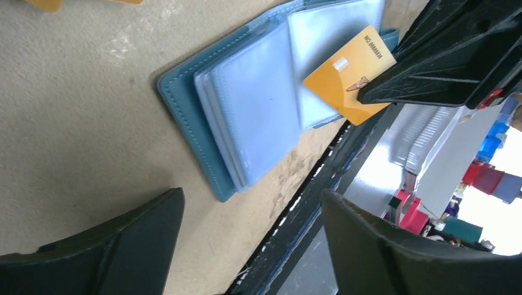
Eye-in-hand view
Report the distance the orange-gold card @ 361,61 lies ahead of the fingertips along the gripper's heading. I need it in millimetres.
81 mm.
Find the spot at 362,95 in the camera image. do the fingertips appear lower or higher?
Lower.
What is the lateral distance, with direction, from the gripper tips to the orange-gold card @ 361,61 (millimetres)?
73 mm to the right.
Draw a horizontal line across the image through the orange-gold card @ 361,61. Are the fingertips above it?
No.
